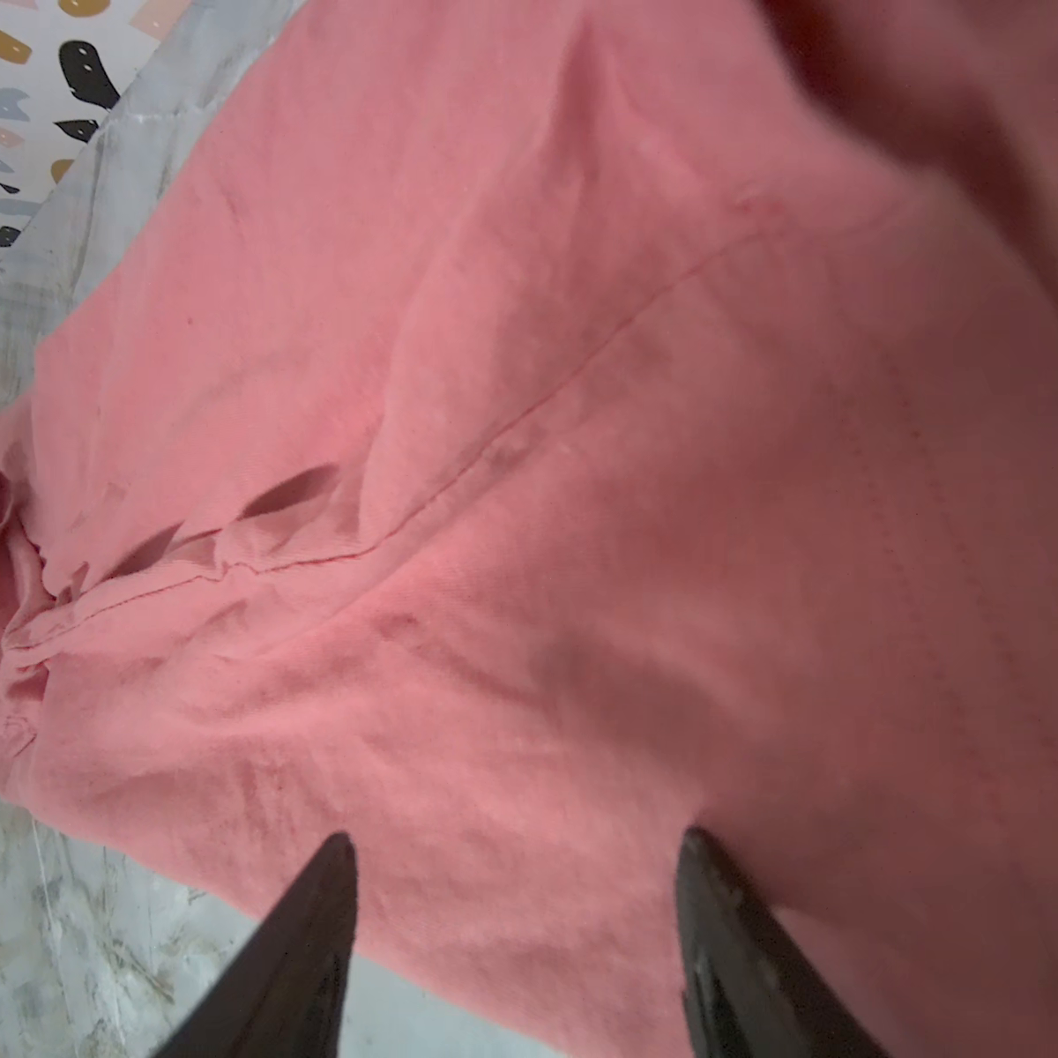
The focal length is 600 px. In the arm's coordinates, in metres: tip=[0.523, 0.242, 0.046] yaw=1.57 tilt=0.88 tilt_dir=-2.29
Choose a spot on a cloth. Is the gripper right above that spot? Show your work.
Cloth: at (715, 413)
Spot straight below the gripper: (575, 825)
Offset right in the picture ≈ 0.029 m
Offset up in the picture ≈ 0.065 m
Picture right, in the arm's axes = (cos(yaw), sin(yaw)) = (cos(1.57), sin(1.57)) = (0.001, 1.000)
Picture up, in the arm's axes = (-sin(yaw), cos(yaw)) = (-1.000, 0.001)
Move = offset right × picture right + offset up × picture up = 0.029 × (0.001, 1.000) + 0.065 × (-1.000, 0.001) = (-0.065, 0.029) m
Target = tip + move = (0.523, 0.242) + (-0.065, 0.029) = (0.458, 0.271) m
Length of the move = √((-0.065)² + 0.029²) = 0.071 m
Lined up (within 0.02 m)? 0.071 ≥ 0.02, so no
